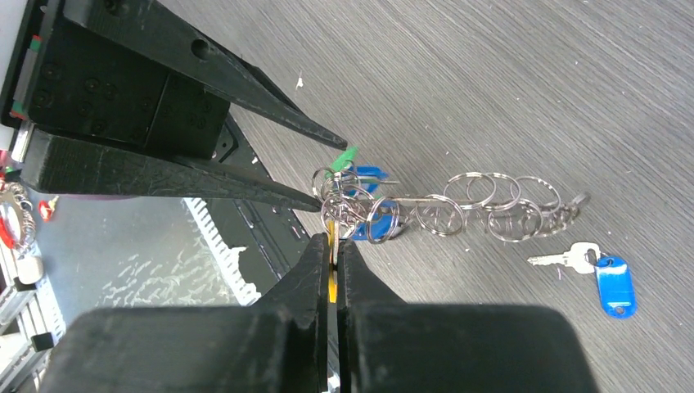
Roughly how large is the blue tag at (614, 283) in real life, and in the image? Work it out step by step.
True span ≈ 4.9 cm
Edges: (610, 256), (621, 318)
Apparent span = √((621 − 610)² + (318 − 256)²) = 63 px
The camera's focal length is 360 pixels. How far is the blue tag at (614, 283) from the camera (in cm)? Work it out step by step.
Depth = focal length × true span ÷ apparent span = 360 × 4.9 ÷ 63 = 28.0 cm
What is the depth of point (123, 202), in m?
0.545
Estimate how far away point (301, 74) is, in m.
0.425
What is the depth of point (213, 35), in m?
0.493
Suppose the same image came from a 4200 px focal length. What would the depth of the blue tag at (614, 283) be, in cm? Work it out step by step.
Depth = focal length × true span ÷ apparent span = 4200 × 4.9 ÷ 63 = 326.7 cm
